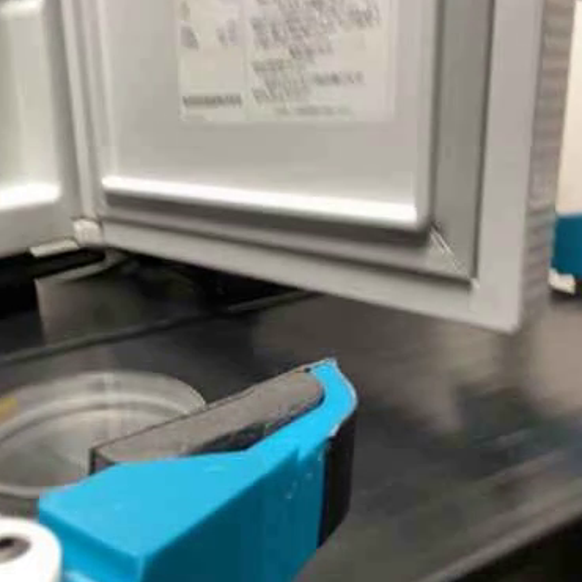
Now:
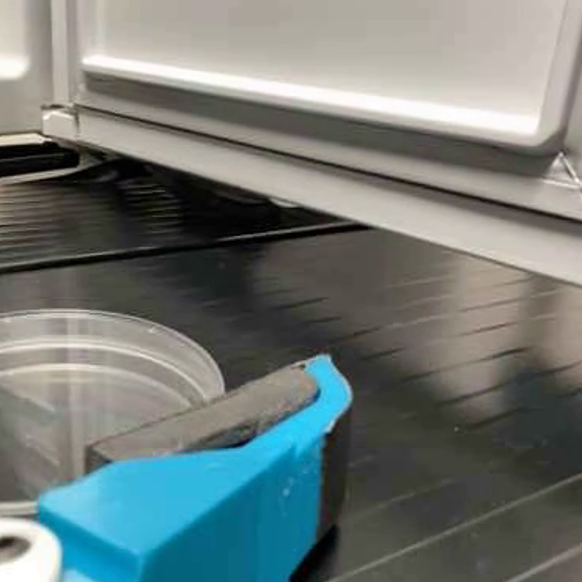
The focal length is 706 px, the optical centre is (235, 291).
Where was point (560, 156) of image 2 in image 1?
[434, 233]
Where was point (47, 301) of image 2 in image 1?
[89, 368]
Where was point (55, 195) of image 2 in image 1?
[89, 290]
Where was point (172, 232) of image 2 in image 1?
[181, 309]
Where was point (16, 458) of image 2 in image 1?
[72, 472]
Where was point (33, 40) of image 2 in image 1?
[64, 169]
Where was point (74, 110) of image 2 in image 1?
[98, 220]
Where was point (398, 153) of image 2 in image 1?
[332, 237]
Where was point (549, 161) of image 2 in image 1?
[427, 236]
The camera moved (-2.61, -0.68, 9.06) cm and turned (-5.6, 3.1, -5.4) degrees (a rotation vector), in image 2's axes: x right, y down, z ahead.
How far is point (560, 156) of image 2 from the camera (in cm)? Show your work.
Match in image 1: (434, 233)
Lens distortion: small
Without the rotation = (434, 233) rotated by (5.6, -3.1, 5.4) degrees = (403, 181)
Parallax in x = 403 - 560 = -157 px
Pixels from centre = 403 - 235 = 168 px
Depth = (focal length · move right - pixels from centre · move ahead) / parallax = (706 · (-2.61) - 168 · 9.06) / (-157) = (-1842.66 - 1522.08) / (-157) = -3364.74 / (-157) = 21.4 cm
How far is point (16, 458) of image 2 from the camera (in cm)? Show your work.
Match in image 1: (72, 472)
Lens distortion: small
Without the rotation = (72, 472) rotated by (5.6, -3.1, 5.4) degrees = (22, 384)
Parallax in y = 384 - 458 = -74 px
Pixels from centre = 384 - 291 = 93 px
Depth = (focal length · move down - pixels from centre · move ahead) / parallax = (706 · (-0.68) - 93 · 9.06) / (-74) = (-480.08 - 842.58) / (-74) = -1322.66 / (-74) = 17.9 cm
